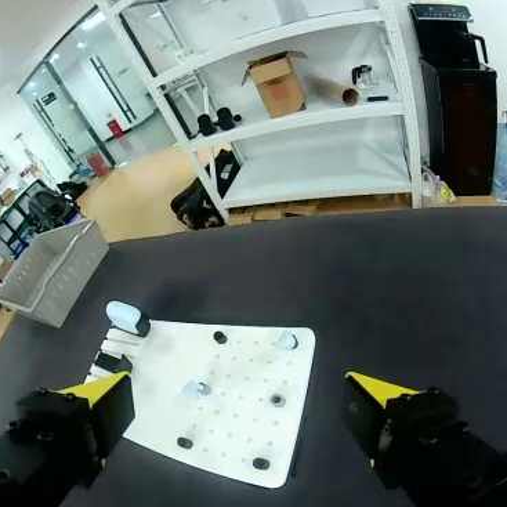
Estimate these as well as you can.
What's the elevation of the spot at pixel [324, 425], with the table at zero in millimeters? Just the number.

0

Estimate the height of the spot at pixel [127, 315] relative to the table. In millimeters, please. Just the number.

47

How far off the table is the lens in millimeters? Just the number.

260

